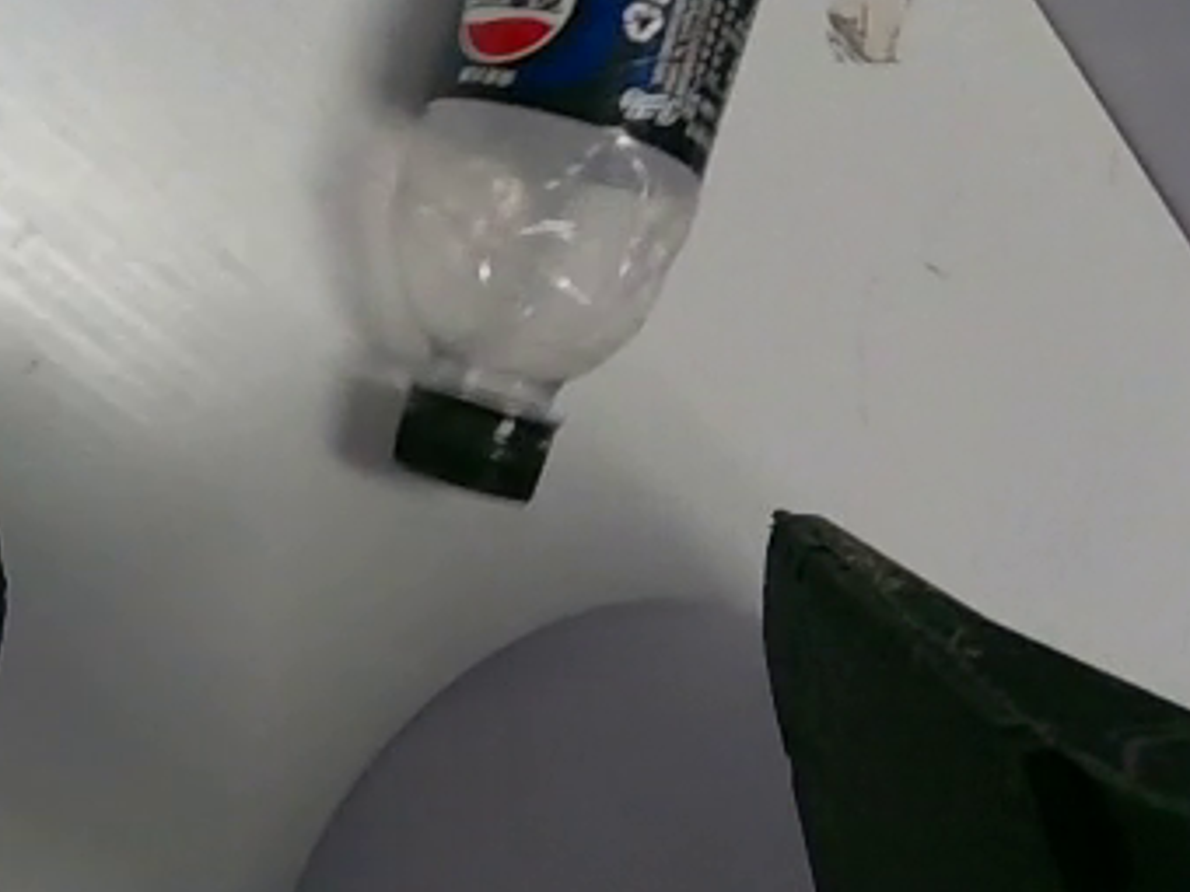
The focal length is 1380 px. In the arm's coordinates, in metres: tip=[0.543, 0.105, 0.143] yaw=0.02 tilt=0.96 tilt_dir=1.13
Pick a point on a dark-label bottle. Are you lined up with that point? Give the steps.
Dark-label bottle: pixel (572, 113)
Going straight down, the gripper lands at: (36, 441)
Error right in the picture ≈ 0.083 m
Error up in the picture ≈ 0.060 m
Picture right, in the arm's axes = (cos(yaw), sin(yaw)) = (cos(0.02), sin(0.02)) = (1.000, 0.020)
Picture up, in the arm's axes = (-sin(yaw), cos(yaw)) = (-0.020, 1.000)
Move = error right × picture right + error up × picture up = 0.083 × (1.000, 0.020) + 0.060 × (-0.020, 1.000) = (0.082, 0.062) m
Goal = tip + move = (0.543, 0.105) + (0.082, 0.062) = (0.625, 0.167) m
Distance to move = √(0.082² + 0.062²) = 0.103 m
Lined up (within 0.02 m)? 0.103 ≥ 0.02, so no
